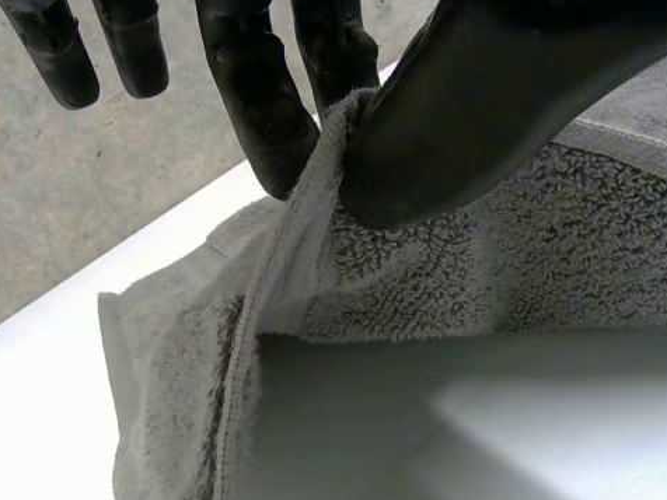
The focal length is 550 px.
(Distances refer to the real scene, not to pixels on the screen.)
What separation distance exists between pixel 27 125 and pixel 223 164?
8.85 inches

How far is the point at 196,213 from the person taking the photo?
60.6cm

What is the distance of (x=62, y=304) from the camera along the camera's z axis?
21.73 inches

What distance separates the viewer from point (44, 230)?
24.15 inches

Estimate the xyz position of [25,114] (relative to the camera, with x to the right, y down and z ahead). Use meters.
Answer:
(-0.335, -0.148, 0.581)

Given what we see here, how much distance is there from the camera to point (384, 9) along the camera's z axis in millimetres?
748

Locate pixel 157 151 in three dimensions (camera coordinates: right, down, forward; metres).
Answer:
(-0.211, -0.118, 0.652)

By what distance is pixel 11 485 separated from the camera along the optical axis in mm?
303

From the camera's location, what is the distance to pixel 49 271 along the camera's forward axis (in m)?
0.624

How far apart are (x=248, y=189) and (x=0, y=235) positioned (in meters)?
0.284

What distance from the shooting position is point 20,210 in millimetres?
598

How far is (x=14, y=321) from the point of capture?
587 millimetres

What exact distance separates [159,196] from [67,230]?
11.2 centimetres

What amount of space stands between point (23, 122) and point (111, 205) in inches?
5.05

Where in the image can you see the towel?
(280,262)
